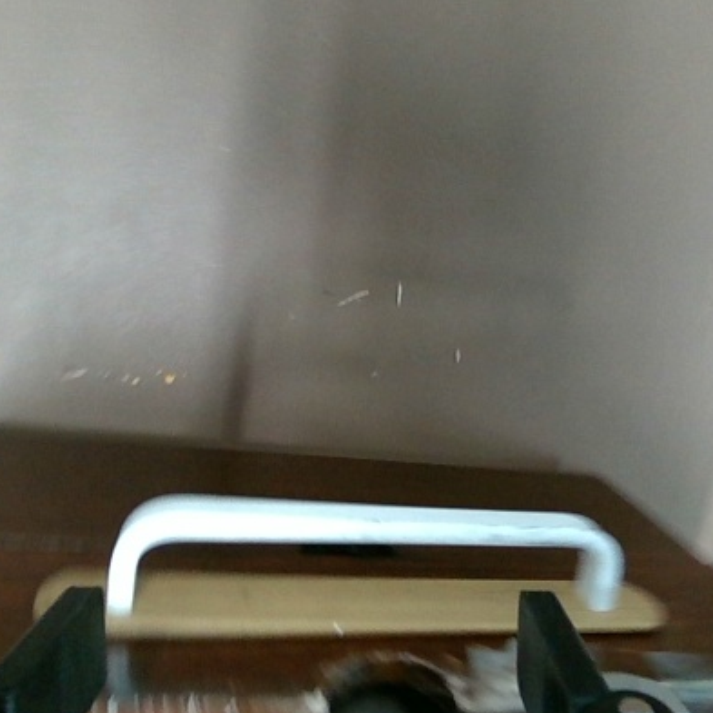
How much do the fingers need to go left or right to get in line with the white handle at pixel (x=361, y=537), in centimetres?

right 1.2 centimetres

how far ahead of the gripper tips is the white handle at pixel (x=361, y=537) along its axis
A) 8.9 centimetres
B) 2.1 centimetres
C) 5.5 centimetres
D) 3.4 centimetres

C) 5.5 centimetres

